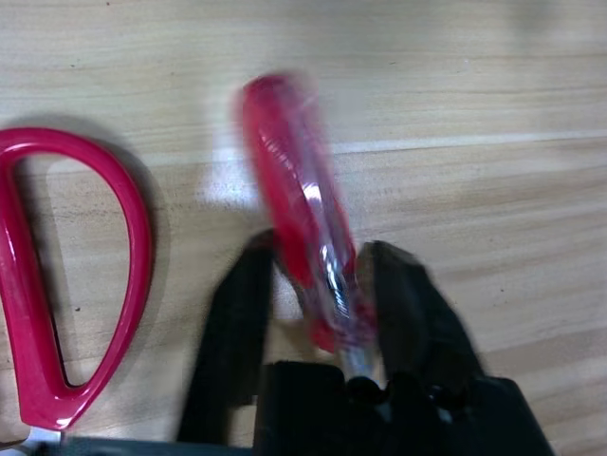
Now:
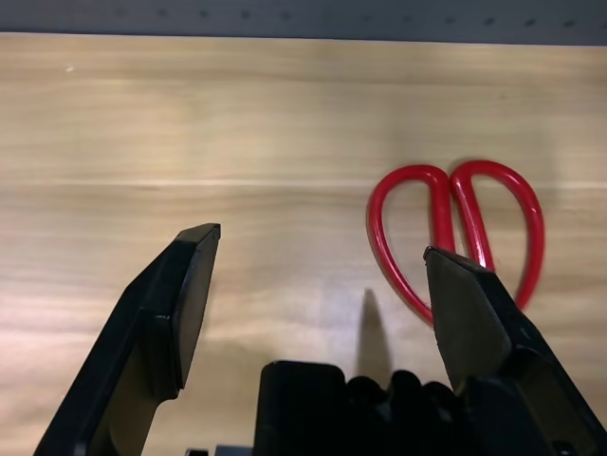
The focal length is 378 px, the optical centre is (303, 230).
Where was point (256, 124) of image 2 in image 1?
out of view
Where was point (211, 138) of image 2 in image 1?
out of view
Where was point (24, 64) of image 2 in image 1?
out of view
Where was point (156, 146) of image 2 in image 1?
out of view
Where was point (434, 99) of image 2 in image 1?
out of view
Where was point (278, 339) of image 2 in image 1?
out of view
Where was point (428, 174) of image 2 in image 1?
out of view
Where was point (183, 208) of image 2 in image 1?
out of view
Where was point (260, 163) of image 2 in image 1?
out of view
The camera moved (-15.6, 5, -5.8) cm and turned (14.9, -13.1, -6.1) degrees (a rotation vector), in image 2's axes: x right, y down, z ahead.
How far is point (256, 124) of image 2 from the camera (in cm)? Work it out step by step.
Match in image 1: out of view, so can't triangulate
Depth ~ 20.3 cm
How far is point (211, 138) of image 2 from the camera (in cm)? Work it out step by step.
Match in image 1: out of view, so can't triangulate
Depth ~ 20.2 cm
